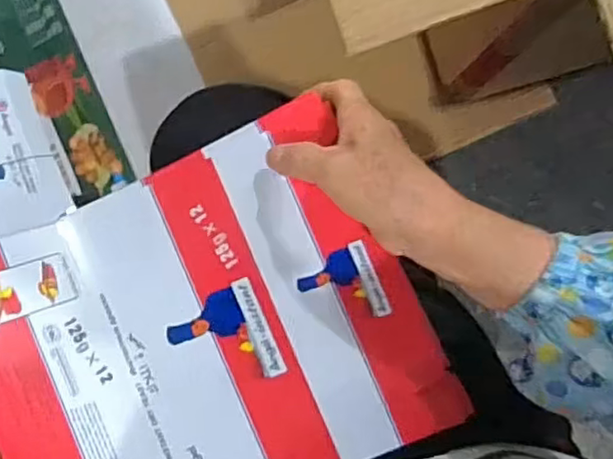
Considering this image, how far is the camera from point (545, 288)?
36.9 cm

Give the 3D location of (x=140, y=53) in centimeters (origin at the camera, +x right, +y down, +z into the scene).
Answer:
(-23.5, -24.2, 84.7)

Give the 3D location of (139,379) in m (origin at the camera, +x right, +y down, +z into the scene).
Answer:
(-0.114, 0.102, 0.396)

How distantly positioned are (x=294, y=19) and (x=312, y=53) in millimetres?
54

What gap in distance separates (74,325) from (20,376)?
0.050m

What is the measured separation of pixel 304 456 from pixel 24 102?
0.318m

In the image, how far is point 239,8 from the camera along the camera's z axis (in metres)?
0.855

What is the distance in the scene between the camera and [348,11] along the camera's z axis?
54.2cm

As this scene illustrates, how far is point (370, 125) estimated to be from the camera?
39.3 centimetres

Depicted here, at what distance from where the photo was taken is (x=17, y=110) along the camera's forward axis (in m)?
0.410

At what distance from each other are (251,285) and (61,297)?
13.2 centimetres

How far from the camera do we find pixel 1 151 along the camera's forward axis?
15.47 inches

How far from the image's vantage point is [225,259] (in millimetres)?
433

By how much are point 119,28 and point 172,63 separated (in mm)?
89

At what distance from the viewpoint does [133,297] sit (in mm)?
412

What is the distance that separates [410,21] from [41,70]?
530 mm

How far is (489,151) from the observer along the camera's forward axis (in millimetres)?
908

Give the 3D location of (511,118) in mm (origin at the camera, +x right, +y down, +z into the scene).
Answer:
(243, -135, 884)
